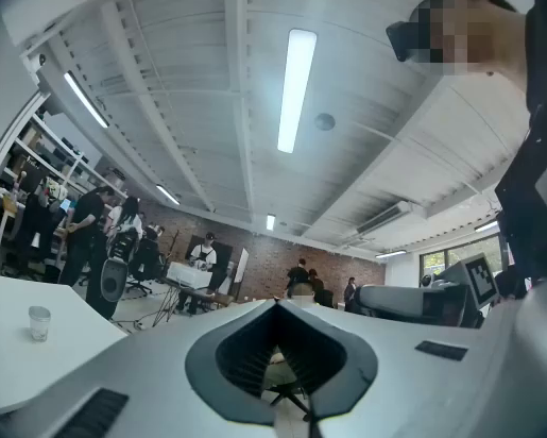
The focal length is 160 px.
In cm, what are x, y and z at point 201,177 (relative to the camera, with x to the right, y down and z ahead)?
(-177.2, -102.5, 369.4)

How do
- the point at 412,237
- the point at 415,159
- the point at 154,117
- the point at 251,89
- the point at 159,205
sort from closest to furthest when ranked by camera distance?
1. the point at 251,89
2. the point at 415,159
3. the point at 154,117
4. the point at 412,237
5. the point at 159,205

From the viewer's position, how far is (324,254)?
207.59 inches

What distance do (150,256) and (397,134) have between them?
173.18 inches

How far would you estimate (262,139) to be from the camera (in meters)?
2.186

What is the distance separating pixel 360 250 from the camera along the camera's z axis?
17.167ft

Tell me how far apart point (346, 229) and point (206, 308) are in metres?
4.165

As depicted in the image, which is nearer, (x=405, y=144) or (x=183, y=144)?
(x=405, y=144)

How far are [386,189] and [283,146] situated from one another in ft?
6.637

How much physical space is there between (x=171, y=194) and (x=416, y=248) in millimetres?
7621

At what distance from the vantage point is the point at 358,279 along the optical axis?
16.502 ft

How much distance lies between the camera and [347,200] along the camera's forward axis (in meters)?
3.069

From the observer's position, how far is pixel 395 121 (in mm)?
1321

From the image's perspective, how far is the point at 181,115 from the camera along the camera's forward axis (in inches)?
79.09

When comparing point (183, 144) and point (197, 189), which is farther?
point (197, 189)

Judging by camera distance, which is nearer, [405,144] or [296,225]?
[405,144]

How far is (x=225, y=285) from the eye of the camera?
4482 millimetres

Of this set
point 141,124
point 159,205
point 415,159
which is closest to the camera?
point 415,159

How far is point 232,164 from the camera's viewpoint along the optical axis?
9.640 feet

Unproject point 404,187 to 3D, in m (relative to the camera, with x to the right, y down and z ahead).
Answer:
(2.188, -0.523, 2.219)

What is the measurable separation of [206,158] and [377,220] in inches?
144.61

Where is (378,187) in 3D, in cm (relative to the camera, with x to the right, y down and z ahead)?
(180.6, -53.8, 243.7)

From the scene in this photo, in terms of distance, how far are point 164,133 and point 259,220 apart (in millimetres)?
3611
